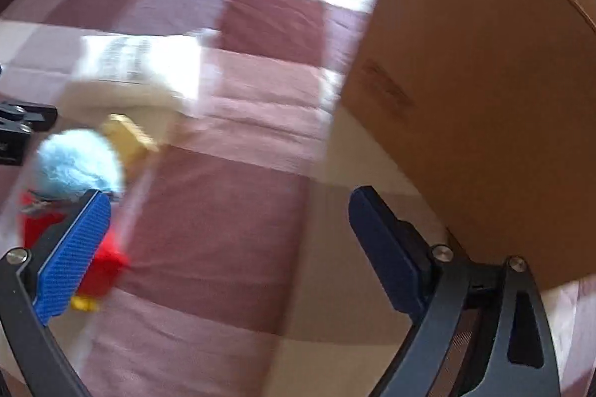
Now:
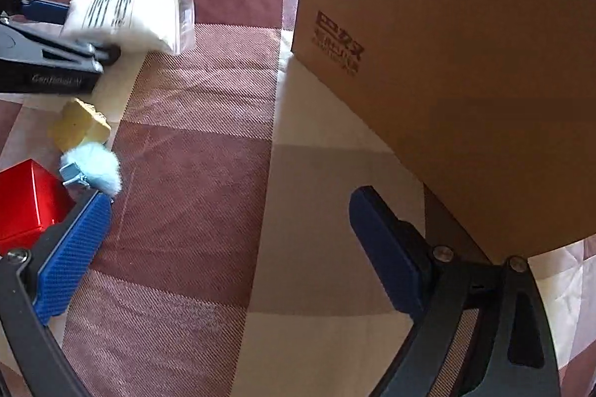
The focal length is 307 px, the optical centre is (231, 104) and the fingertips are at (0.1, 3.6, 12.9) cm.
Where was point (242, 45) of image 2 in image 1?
[286, 80]
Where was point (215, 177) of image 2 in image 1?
[261, 209]
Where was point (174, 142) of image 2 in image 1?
[219, 172]
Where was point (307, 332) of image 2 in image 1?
[334, 359]
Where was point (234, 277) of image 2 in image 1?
[272, 307]
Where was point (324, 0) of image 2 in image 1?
[381, 51]
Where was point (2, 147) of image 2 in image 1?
[32, 153]
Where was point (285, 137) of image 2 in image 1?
[329, 177]
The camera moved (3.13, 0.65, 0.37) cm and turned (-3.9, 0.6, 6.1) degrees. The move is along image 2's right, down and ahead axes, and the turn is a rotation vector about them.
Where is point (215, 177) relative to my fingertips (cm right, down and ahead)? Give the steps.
Match in image 1: (261, 209)
Lens distortion: small
Corrected for the turn = (261, 209) rotated by (3.9, -0.6, -6.1) degrees = (267, 183)
Shift in x = 267 - 215 = 52 px
Pixels from centre = 267 - 231 = 36 px
Depth = (focal length * move right - pixels from centre * move ahead) / shift = (307 * 3.13 - 36 * 0.37) / 52 = (960.91 - 13.32) / 52 = 947.59 / 52 = 18.2 cm
Right of the camera = (x - centre x) * depth / focal length = (215 - 231) * 18.2 / 307 = -0.9 cm
Down from the camera = (y - centre y) * depth / focal length = (177 - 104) * 18.2 / 307 = 4.3 cm
Offset = (right, down, depth) - fingertips = (-0.9, 4.3, 18.2) - (0.1, 3.6, 12.9) = (-1.0, 0.7, 5.3) cm
If I closed now, would that point be between the fingertips? no
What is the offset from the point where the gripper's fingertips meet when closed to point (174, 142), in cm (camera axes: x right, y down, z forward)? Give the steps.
Match in image 1: (219, 172)
Lens distortion: small
Corrected for the turn = (219, 172) rotated by (3.9, -0.6, -6.1) degrees = (222, 151)
Shift in x = 222 - 174 = 48 px
Pixels from centre = 222 - 231 = -9 px
Depth = (focal length * move right - pixels from centre * move ahead) / shift = (307 * 3.13 - (-9) * 0.37) / 48 = (960.91 - (-3.33)) / 48 = 964.24 / 48 = 20.1 cm
Right of the camera = (x - centre x) * depth / focal length = (174 - 231) * 20.1 / 307 = -3.7 cm
Down from the camera = (y - centre y) * depth / focal length = (142 - 104) * 20.1 / 307 = 2.5 cm
Offset = (right, down, depth) - fingertips = (-3.7, 2.5, 20.1) - (0.1, 3.6, 12.9) = (-3.8, -1.1, 7.2) cm
If I closed now, would that point be between the fingertips? no
